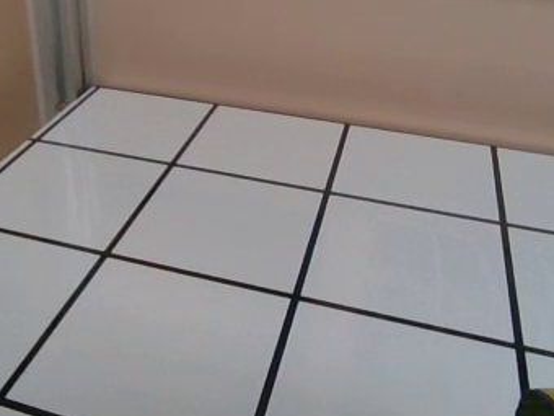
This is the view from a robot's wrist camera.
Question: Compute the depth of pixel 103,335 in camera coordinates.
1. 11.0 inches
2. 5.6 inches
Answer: 1

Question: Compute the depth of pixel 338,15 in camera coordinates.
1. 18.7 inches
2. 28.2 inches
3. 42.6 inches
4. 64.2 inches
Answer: 1

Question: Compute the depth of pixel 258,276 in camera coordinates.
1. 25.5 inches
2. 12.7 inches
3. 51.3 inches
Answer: 2

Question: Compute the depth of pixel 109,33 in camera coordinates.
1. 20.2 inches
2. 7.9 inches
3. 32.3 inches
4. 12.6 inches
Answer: 1

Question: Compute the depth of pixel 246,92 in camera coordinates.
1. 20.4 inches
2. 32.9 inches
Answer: 1

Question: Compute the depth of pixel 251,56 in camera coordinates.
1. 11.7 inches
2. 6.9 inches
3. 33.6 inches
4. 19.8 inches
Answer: 4

